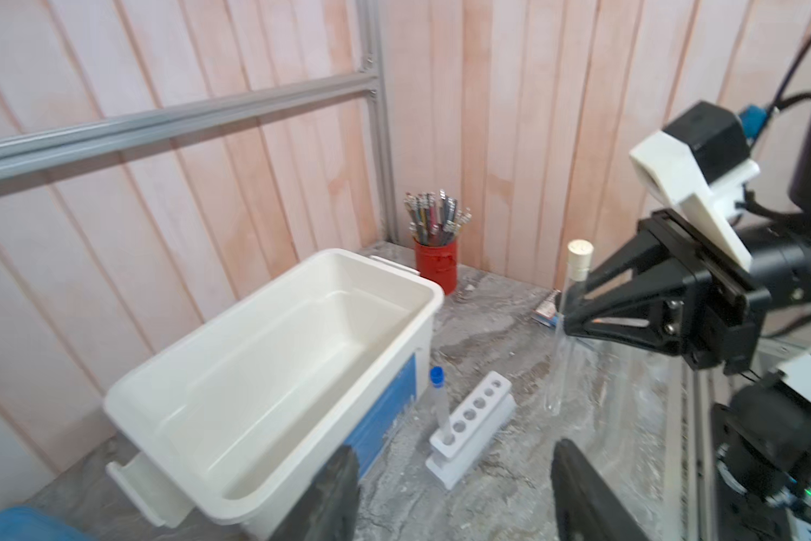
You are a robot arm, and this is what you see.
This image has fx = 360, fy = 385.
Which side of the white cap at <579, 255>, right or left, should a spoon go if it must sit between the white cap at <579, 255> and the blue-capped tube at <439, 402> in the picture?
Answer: left
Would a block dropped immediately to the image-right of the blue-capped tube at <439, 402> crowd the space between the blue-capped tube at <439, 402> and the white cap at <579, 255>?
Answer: yes
